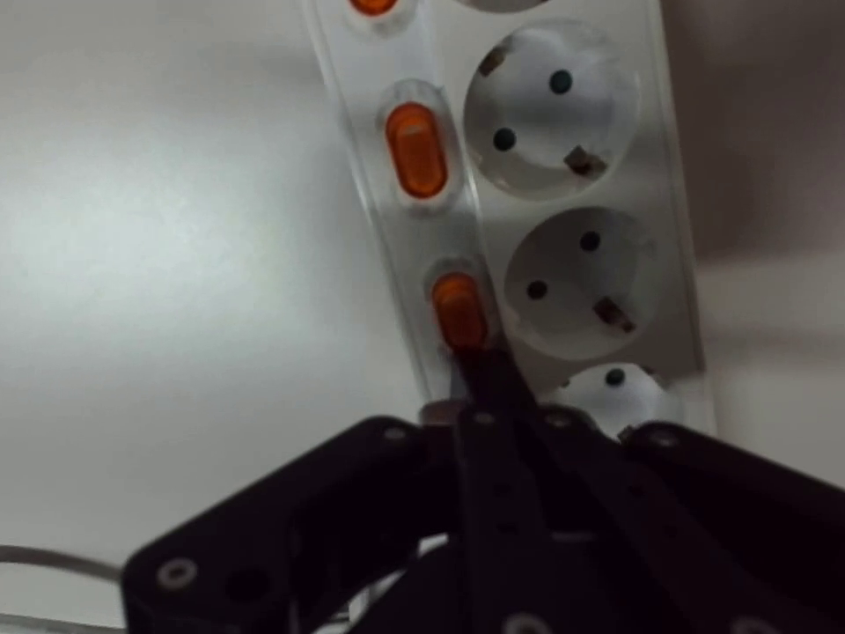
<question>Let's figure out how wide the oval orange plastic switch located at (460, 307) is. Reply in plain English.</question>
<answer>I'd put it at 12 millimetres.</answer>
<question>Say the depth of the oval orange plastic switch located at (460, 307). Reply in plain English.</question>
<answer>That's 163 millimetres.</answer>
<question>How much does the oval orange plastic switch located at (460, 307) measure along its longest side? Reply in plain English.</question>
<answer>It's about 21 millimetres long.</answer>
